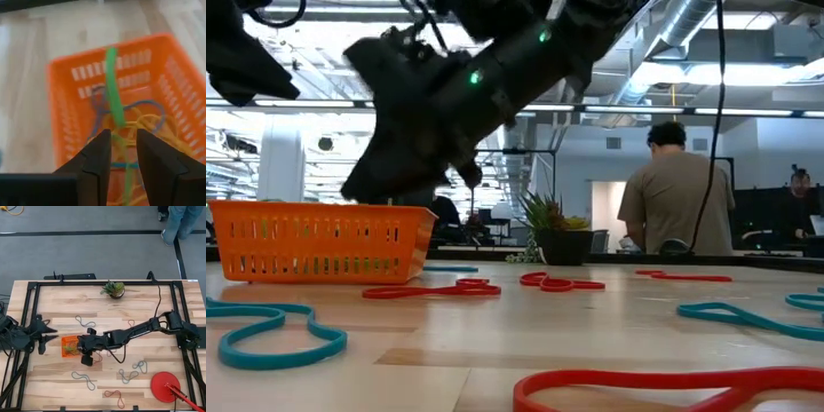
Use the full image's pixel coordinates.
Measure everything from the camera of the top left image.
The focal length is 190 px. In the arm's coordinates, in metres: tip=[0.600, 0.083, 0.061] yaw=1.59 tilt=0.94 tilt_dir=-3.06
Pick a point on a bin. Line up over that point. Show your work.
Bin: pixel (197, 114)
Going straight down, the gripper lands at: (125, 163)
Error right in the image: about 0.058 m
Error up in the image: about 0.027 m
Image right, in the arm's axes = (cos(yaw), sin(yaw)) = (cos(1.59), sin(1.59)) = (-0.019, 1.000)
Image up, in the arm's axes = (-sin(yaw), cos(yaw)) = (-1.000, -0.019)
Move = error right * image right + error up * image up = 0.058 * (-0.019, 1.000) + 0.027 * (-1.000, -0.019) = (-0.028, 0.057) m
New position = tip + move = (0.600, 0.083) + (-0.028, 0.057) = (0.572, 0.140) m
Length of the move = sqrt((-0.028)^2 + 0.057^2) = 0.064 m
Already lined up (within 0.02 m)? 0.064 >= 0.02, so no
